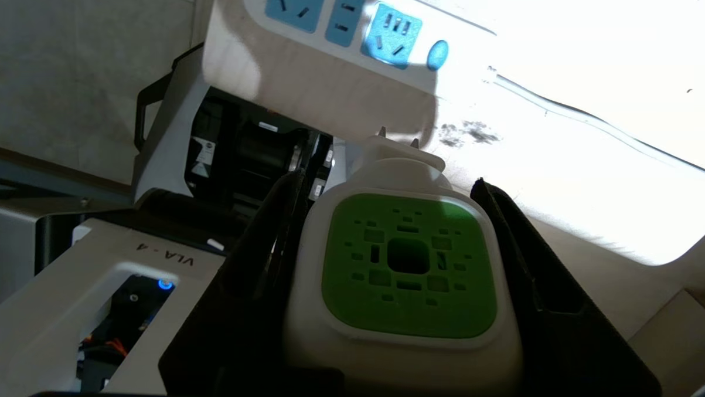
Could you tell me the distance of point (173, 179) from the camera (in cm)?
101.3

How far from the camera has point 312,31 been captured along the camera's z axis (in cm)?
28.1

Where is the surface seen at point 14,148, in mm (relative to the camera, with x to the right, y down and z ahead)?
(-1109, -163, 1250)

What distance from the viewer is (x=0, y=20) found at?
1111 mm

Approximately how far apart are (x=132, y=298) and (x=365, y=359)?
426 mm

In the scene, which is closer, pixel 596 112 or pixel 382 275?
pixel 382 275

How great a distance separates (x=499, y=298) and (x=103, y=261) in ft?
1.329

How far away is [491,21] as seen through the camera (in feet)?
0.908

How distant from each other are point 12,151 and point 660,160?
167.5cm

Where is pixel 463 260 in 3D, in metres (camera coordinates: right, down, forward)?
(0.025, 0.014, 0.084)

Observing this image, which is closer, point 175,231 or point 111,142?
point 175,231

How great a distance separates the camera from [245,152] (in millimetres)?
984

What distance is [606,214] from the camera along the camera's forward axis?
0.329 m

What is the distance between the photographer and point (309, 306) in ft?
0.251

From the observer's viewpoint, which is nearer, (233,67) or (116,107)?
(233,67)

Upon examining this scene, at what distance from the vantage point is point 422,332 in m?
0.072

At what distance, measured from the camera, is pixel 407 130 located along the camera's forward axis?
1.011 ft

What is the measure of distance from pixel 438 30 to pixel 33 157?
4.876 feet

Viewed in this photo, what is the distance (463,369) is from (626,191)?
332mm

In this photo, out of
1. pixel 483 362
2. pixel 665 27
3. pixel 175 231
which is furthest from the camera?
pixel 175 231

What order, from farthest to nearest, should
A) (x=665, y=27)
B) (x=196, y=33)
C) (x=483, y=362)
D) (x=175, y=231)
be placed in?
(x=196, y=33), (x=175, y=231), (x=665, y=27), (x=483, y=362)

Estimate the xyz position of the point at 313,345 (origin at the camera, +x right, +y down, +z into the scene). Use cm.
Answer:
(-0.8, 2.9, 7.3)

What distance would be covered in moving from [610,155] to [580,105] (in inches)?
2.10
